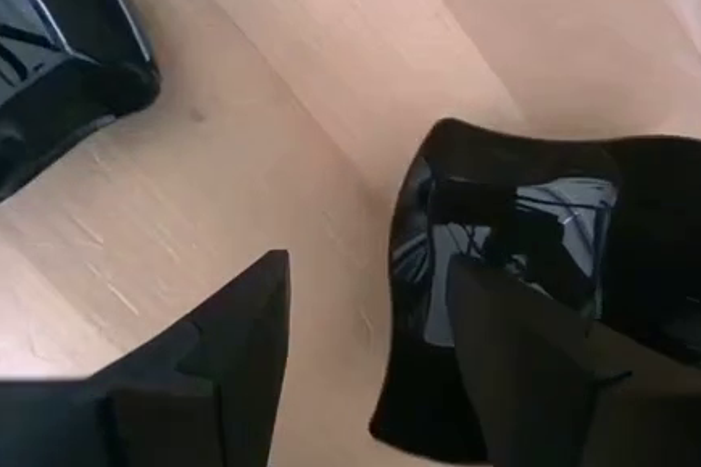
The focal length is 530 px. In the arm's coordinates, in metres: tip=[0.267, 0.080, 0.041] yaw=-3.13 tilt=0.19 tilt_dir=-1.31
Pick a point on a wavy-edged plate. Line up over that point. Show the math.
Wavy-edged plate: pixel (618, 247)
Spot straight below the gripper: (368, 230)
Error right in the picture: about 0.058 m
Error up in the picture: about 0.003 m
Picture right, in the arm's axes = (cos(yaw), sin(yaw)) = (cos(-3.13), sin(-3.13)) = (-1.000, -0.012)
Picture up, in the arm's axes = (-sin(yaw), cos(yaw)) = (0.012, -1.000)
Move = error right * picture right + error up * picture up = 0.058 * (-1.000, -0.012) + 0.003 * (0.012, -1.000) = (-0.058, -0.004) m
Target = tip + move = (0.267, 0.080) + (-0.058, -0.004) = (0.209, 0.076) m
Length of the move = sqrt((-0.058)^2 + (-0.004)^2) = 0.058 m
Lined up already (within 0.02 m)? 0.058 >= 0.02, so no
